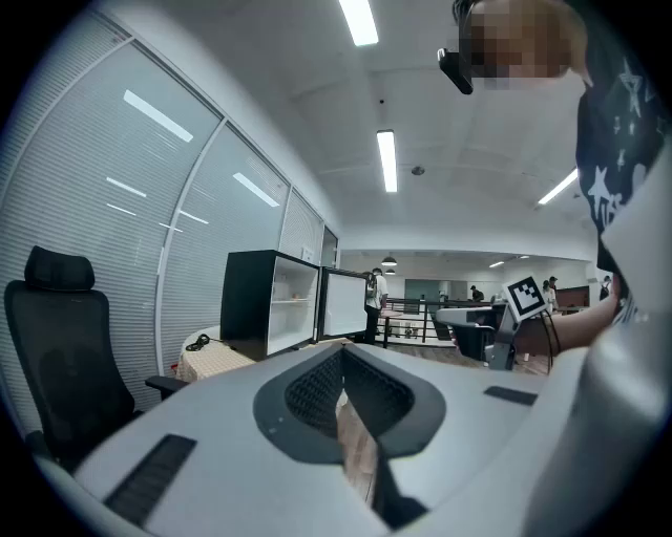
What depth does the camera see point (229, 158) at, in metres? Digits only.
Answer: 1.049
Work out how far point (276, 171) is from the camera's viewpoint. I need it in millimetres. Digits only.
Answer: 1613
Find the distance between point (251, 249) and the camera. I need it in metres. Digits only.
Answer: 1.421
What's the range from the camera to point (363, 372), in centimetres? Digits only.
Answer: 8.3
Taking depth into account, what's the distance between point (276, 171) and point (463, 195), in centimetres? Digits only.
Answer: 324.8
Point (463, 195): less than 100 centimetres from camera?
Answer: no
